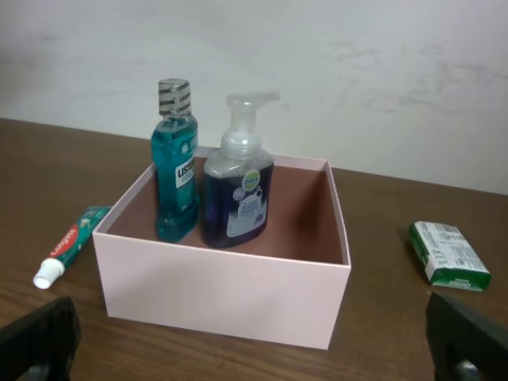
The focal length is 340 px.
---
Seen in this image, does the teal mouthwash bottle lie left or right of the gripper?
left

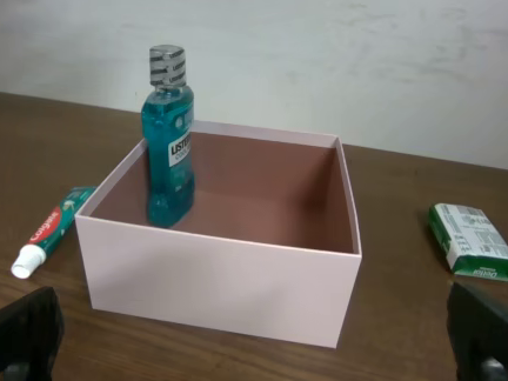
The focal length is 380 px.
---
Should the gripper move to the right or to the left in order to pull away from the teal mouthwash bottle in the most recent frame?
right

